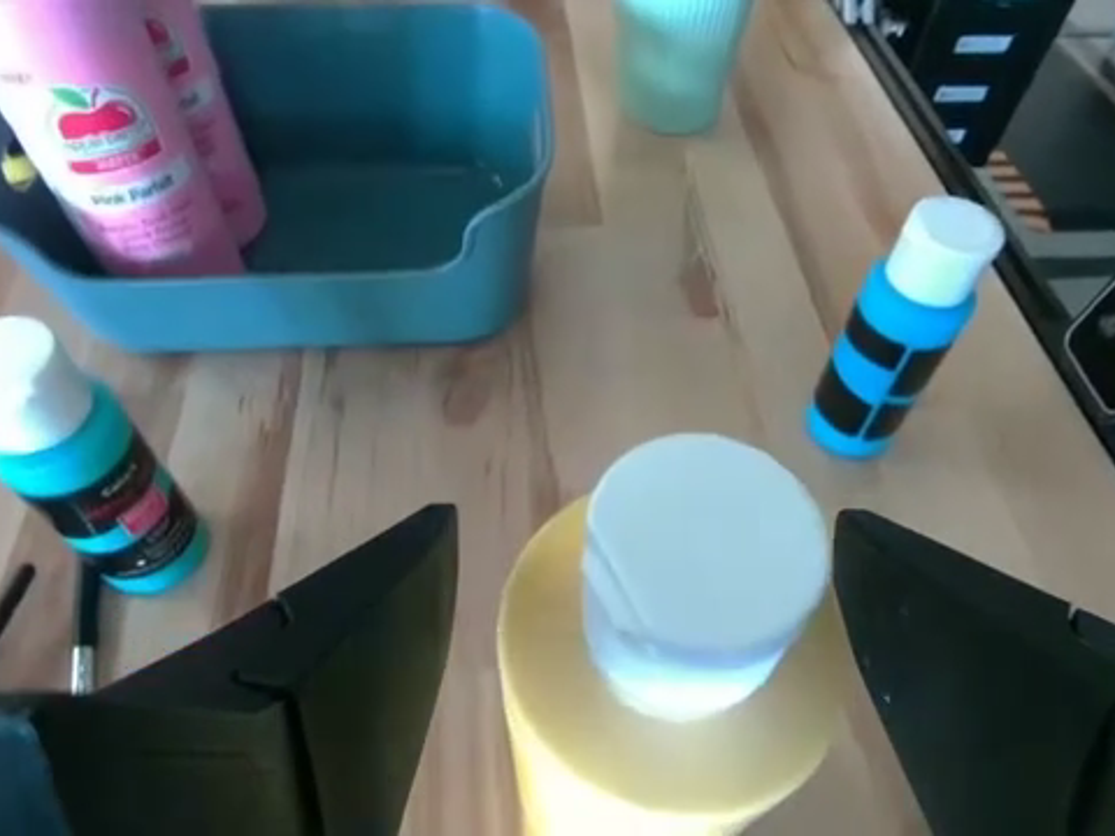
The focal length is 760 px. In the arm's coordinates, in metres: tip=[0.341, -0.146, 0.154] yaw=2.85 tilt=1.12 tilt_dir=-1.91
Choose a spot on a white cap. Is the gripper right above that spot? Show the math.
White cap: at (695, 565)
Spot straight below the gripper: (648, 555)
Gap right in the image ≈ 0.000 m
Gap up in the image ≈ -0.019 m
Image right, in the arm's axes = (cos(yaw), sin(yaw)) = (cos(2.85), sin(2.85)) = (-0.958, 0.287)
Image up, in the arm's axes = (-sin(yaw), cos(yaw)) = (-0.287, -0.958)
Move = gap right × image right + gap up × image up = 0.000 × (-0.958, 0.287) + (-0.019) × (-0.287, -0.958) = (0.005, 0.018) m
Goal = tip + move = (0.341, -0.146) + (0.005, 0.018) = (0.346, -0.128) m
Distance to move = √(0.005² + 0.018²) = 0.019 m
Lined up (within 0.02 m)? 0.019 < 0.02, so yes
